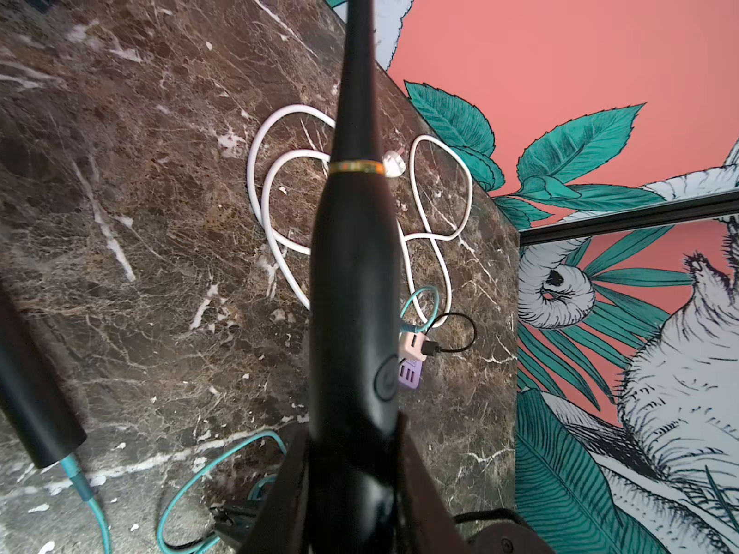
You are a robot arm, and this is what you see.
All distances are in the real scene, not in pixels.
[request] Measure how far point (133, 178) and point (642, 105) are from each other.
[reply] The actual distance between point (133, 178) and point (642, 105) is close to 69.8 centimeters.
[request] For this image, determine the depth of point (133, 178).
[reply] Along the camera's viewing axis, point (133, 178) is 22.5 centimeters out.
[request] quick q: point (642, 105) under 20 centimeters from the cam? Answer yes or no.
[reply] No.
[request] What's the distance from my viewpoint to point (595, 512)?
[reply] Point (595, 512) appears at a camera distance of 62.7 centimeters.
[request] How far off is point (100, 286) from point (559, 86)?
[reply] The Euclidean distance from point (559, 86) to point (100, 286) measures 63.3 centimeters.
[request] Tell me the distance between the camera and point (100, 286).
[reply] The camera's distance to point (100, 286) comes out to 20.6 centimeters.
[request] what is distance of point (127, 501) to the camera
[reply] Point (127, 501) sits 20.8 centimeters from the camera.
